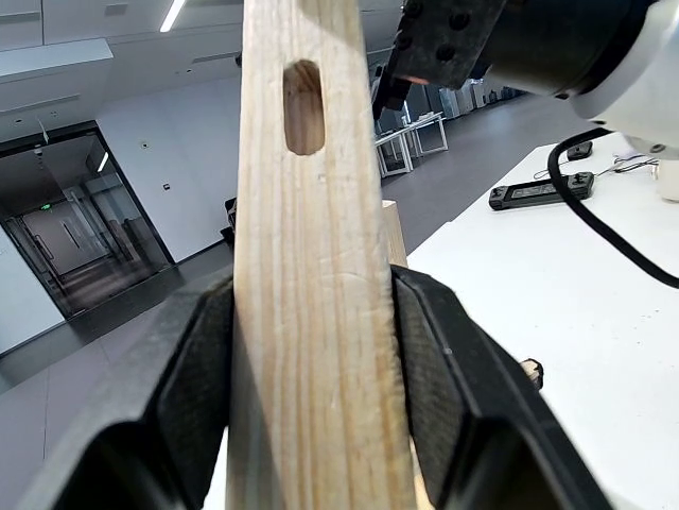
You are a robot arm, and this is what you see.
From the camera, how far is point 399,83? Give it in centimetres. About 13.5 centimetres.
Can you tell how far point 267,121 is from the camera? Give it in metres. It's 0.088 metres away.
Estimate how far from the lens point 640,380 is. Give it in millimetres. The camera is 307 millimetres from point 640,380.
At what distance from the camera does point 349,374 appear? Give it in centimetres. The camera is 7.1 centimetres from point 349,374.
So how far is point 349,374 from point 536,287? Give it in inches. That's roughly 20.3 inches.
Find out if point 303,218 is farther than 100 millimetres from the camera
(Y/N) N
